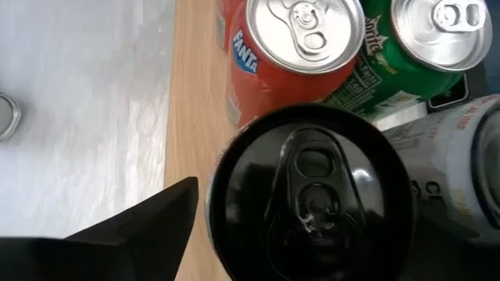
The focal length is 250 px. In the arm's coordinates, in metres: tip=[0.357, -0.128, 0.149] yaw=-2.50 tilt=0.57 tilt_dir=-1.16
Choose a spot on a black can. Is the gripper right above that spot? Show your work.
Black can: pixel (313, 194)
Where the gripper would land: (275, 187)
Gap right in the image ≈ 0.005 m
Gap up in the image ≈ -0.004 m
Image right, in the arm's axes = (cos(yaw), sin(yaw)) = (cos(-2.50), sin(-2.50)) = (-0.801, -0.598)
Image up, in the arm's axes = (-sin(yaw), cos(yaw)) = (0.598, -0.801)
Move = gap right * image right + gap up * image up = 0.005 * (-0.801, -0.598) + (-0.004) * (0.598, -0.801) = (-0.006, 0.000) m
New position = tip + move = (0.357, -0.128) + (-0.006, 0.000) = (0.351, -0.128) m
Distance to move = sqrt((-0.006)^2 + 0.000^2) = 0.006 m
Lined up (within 0.02 m)? 0.006 < 0.02, so yes
